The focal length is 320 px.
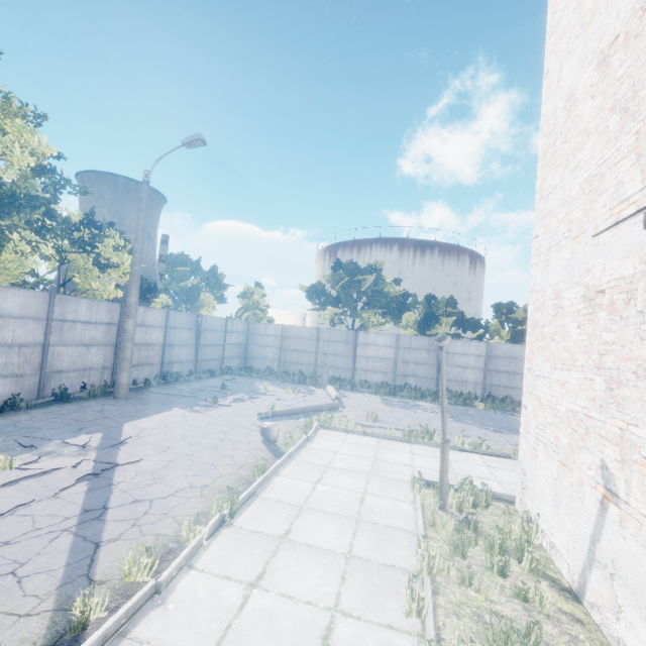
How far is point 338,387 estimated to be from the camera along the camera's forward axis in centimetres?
1991

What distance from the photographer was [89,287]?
1892cm

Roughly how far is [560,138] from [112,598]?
9.55 m

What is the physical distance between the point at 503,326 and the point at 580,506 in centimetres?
2361

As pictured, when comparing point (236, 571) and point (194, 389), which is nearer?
point (236, 571)

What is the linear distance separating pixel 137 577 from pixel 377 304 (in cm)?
2179

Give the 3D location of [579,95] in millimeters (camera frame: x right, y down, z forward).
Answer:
(4228, -3746, 5316)

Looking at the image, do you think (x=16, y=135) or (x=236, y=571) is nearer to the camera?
(x=236, y=571)

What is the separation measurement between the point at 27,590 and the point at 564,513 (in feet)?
22.7

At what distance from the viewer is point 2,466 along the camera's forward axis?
609 centimetres

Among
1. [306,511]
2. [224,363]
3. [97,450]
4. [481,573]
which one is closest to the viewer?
[481,573]

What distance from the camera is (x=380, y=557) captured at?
15.3 ft

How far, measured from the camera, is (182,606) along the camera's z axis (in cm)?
356

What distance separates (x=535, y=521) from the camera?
555 centimetres

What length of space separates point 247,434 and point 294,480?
10.5 feet

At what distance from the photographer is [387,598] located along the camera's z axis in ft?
12.9

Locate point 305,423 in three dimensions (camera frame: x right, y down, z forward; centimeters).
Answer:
(-58, 328, 1055)

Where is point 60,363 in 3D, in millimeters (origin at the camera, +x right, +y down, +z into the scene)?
(-9533, 1482, 11711)

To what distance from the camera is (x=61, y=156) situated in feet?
40.7

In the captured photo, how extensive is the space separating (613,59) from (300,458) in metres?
9.15

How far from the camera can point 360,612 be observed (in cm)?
370

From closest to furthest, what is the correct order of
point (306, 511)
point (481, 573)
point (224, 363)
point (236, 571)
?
point (236, 571), point (481, 573), point (306, 511), point (224, 363)
